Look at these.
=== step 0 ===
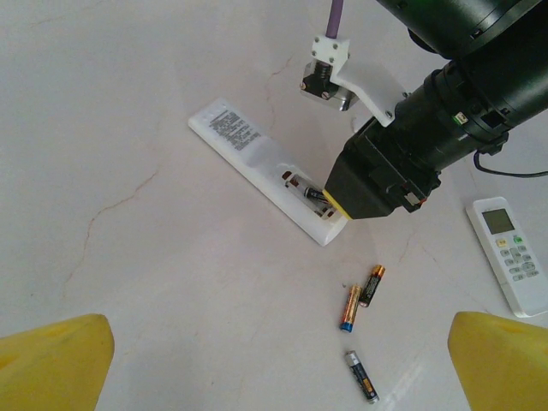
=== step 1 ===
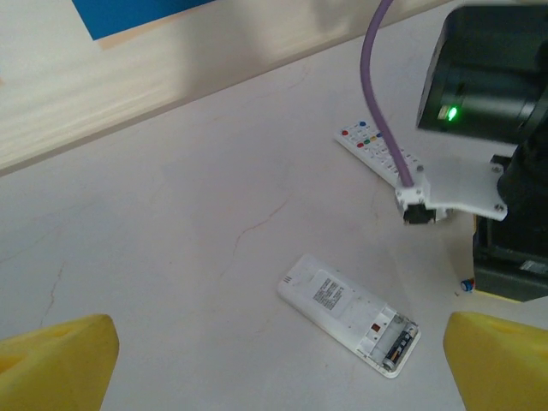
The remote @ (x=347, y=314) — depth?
About 30.0 centimeters
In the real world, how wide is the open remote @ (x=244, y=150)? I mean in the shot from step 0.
About 4.7 centimeters
